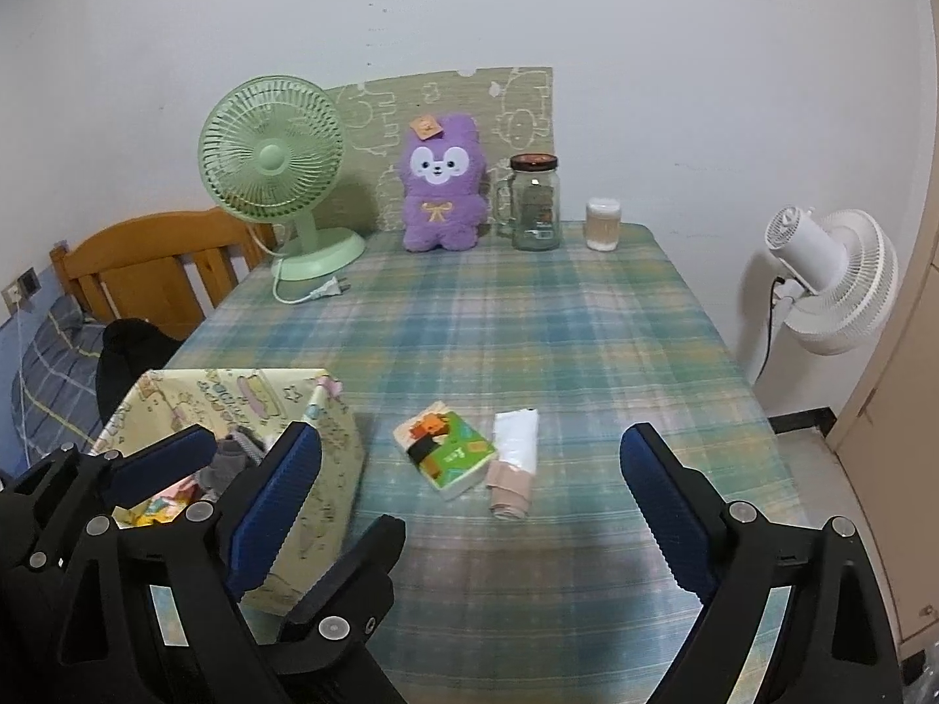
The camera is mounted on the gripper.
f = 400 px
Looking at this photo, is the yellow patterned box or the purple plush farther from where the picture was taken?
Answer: The purple plush
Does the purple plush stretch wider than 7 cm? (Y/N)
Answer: Y
